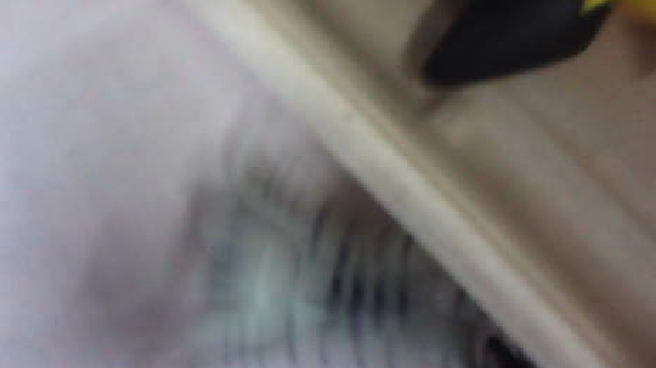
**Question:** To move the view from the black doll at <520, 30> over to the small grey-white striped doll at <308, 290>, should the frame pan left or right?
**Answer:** left

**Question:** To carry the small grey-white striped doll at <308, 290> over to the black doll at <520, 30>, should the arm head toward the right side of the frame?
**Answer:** yes

